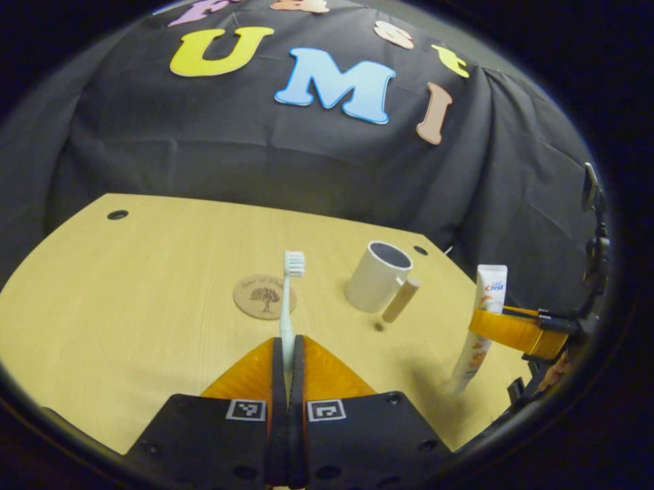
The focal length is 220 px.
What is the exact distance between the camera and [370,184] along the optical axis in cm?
81.1

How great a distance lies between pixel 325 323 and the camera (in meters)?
0.314

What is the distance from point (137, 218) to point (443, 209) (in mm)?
1063

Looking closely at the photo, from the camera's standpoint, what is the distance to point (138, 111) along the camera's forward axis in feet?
1.270

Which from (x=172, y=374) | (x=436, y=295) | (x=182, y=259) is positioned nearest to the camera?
(x=172, y=374)

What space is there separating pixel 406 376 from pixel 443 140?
34.13 inches

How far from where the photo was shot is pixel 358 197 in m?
0.836

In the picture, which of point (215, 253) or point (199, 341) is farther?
point (215, 253)

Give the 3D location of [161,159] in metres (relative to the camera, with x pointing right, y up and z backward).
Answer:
(-0.552, 0.350, -0.536)

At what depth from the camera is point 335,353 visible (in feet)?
0.874

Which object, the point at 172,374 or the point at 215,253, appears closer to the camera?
the point at 172,374

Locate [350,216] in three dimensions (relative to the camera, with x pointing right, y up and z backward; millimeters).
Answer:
(98, 133, -880)

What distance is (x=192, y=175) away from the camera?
61.5 cm

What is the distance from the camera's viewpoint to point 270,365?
3.87 inches

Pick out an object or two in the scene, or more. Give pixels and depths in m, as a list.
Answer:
- light wooden tabletop [137,299]: 0.212 m

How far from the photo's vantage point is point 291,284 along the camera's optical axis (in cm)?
37.4

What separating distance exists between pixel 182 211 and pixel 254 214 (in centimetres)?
20.3

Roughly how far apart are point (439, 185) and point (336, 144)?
44.1 cm
